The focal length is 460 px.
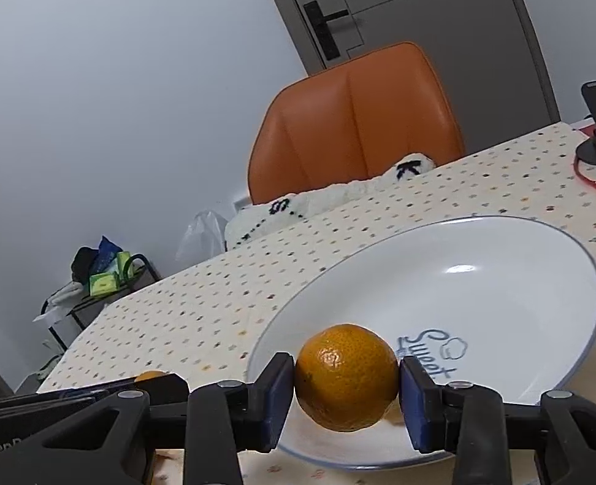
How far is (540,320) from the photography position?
0.225 m

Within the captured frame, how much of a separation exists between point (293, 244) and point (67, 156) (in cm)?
177.9

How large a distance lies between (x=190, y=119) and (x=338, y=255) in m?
1.513

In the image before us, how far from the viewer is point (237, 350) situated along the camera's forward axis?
0.376m

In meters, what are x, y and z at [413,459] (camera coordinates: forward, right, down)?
(0.157, 0.043, 0.083)

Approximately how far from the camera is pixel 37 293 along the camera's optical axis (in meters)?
2.232

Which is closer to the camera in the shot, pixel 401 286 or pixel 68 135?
pixel 401 286

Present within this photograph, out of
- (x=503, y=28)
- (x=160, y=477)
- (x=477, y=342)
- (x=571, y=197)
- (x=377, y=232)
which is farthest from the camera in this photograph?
(x=503, y=28)

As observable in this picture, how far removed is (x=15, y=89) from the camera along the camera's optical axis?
70.49 inches

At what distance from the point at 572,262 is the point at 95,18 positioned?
1.999 metres

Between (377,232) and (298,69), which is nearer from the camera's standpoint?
(377,232)

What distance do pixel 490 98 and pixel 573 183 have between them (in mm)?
1439

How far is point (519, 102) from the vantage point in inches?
62.97

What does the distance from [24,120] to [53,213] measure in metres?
0.482

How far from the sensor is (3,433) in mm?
116

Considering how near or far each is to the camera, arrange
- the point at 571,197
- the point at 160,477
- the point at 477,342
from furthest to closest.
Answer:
1. the point at 571,197
2. the point at 160,477
3. the point at 477,342

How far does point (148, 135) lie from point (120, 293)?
0.686 metres

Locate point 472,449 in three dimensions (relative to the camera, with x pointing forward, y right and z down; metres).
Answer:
(0.068, 0.029, 0.035)

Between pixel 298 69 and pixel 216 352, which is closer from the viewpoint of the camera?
pixel 216 352

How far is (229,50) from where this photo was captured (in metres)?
1.665

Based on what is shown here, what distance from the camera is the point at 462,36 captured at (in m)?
1.528

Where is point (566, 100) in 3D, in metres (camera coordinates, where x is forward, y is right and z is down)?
(1.439, 0.986, -0.543)

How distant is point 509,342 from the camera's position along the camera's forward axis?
0.229 m
